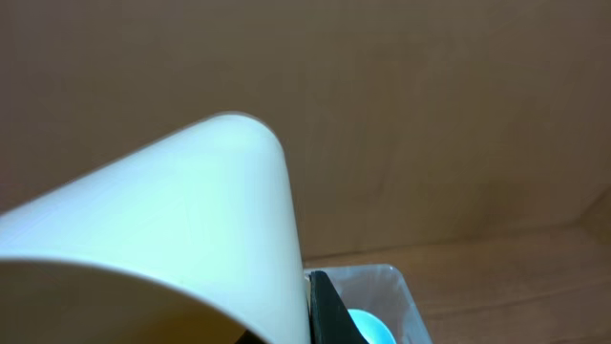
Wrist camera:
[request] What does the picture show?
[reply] A large, smooth, pale object looms close to the camera, with dark gripper tips and a grey container holding something light blue below it, against a brown backdrop.
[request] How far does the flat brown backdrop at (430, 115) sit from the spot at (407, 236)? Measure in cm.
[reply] From the spot at (407, 236) to the flat brown backdrop at (430, 115) it is 31.5 cm.
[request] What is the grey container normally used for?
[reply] It is normally used for holding or storing things.
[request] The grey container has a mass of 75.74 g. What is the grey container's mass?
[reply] The grey container's mass is 75.74 g.
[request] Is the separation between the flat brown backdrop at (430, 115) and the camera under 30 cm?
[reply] No.
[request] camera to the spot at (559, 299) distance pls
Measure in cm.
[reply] In this image, the depth of the spot at (559, 299) is roughly 66.6 cm.
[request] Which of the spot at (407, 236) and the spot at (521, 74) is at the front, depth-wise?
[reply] Weighing the spot at (407, 236) against the spot at (521, 74) for camera distance, the nearer is the spot at (521, 74).
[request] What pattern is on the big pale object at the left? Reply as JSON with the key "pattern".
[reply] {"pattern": "plain"}
